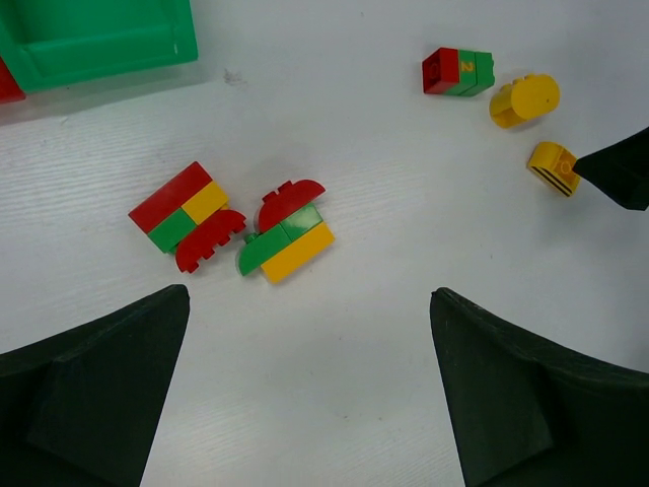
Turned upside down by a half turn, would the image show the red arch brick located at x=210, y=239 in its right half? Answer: yes
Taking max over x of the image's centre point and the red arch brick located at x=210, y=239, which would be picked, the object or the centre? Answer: the centre
